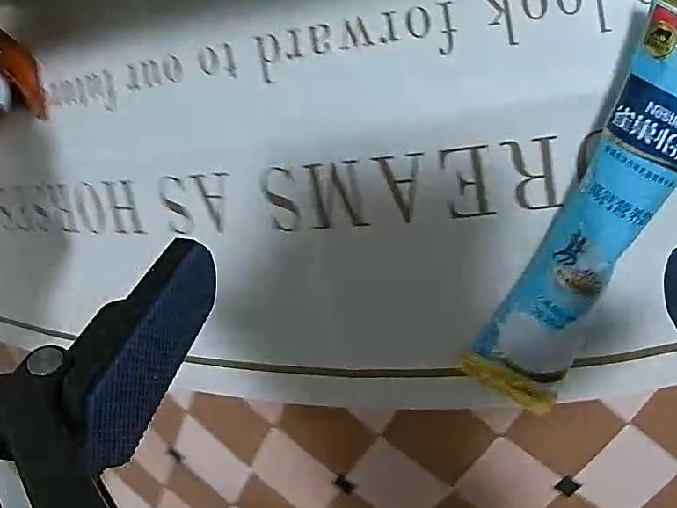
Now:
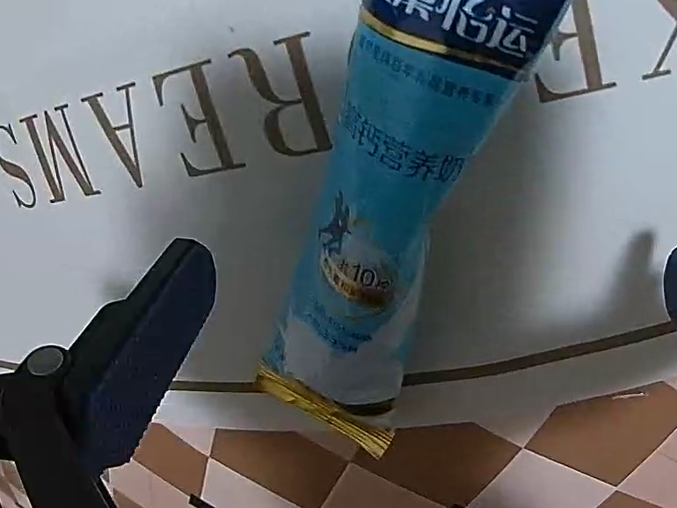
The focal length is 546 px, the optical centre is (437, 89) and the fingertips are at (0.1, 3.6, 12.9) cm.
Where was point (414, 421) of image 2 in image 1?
[566, 396]
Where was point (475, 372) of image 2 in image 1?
[614, 358]
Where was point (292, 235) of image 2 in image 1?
[521, 259]
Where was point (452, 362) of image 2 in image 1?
[603, 350]
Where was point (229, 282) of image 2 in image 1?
[445, 290]
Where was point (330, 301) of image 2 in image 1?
[557, 295]
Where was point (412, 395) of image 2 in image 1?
[574, 375]
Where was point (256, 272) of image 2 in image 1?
[487, 283]
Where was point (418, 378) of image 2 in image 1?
[581, 362]
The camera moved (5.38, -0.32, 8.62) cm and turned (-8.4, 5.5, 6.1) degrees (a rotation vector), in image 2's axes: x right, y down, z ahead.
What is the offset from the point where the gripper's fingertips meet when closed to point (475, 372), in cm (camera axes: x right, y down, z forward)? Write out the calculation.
Match in image 1: (614, 358)
Lens distortion: too large to triangulate
Depth ~ 14.2 cm
Right of the camera ~ 1.1 cm
Down from the camera ~ 8.2 cm
From the fingertips = (right, down, depth) - fingertips = (1.1, 8.2, 14.2) - (0.1, 3.6, 12.9) = (1.0, 4.6, 1.3) cm
Would closing now pinch that exact spot? no
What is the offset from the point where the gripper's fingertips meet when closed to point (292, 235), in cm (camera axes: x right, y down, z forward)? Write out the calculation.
Match in image 1: (521, 259)
Lens distortion: small
Corrected for the turn = (521, 259) rotated by (8.4, -5.5, -6.1) degrees = (479, 167)
Shift in x = 479 - 292 = 187 px
Pixels from centre = 479 - 437 = 42 px
Depth = (focal length * move right - pixels from centre * move ahead) / shift = (546 * 5.38 - 42 * 8.62) / 187 = (2937.48 - 362.04) / 187 = 2575.44 / 187 = 13.8 cm
Right of the camera ~ -3.9 cm
Down from the camera ~ 3.9 cm
From the fingertips = (right, down, depth) - fingertips = (-3.9, 3.9, 13.8) - (0.1, 3.6, 12.9) = (-4.0, 0.3, 0.9) cm
Would closing now pinch that exact spot? maybe
